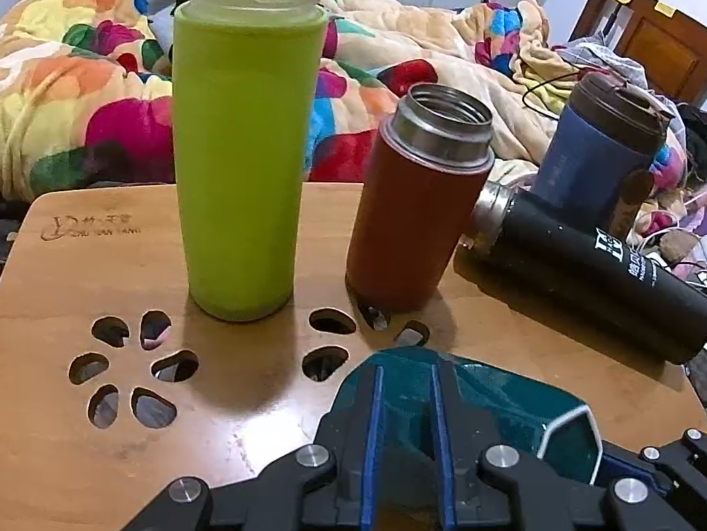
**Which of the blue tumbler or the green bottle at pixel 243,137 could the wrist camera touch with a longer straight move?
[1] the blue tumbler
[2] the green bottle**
[1]

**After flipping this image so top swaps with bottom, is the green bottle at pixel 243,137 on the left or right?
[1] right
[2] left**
[2]

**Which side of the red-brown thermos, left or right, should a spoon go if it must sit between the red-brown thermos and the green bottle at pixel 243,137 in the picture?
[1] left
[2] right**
[1]

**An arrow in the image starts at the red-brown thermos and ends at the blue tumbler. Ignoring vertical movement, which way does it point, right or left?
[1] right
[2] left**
[1]

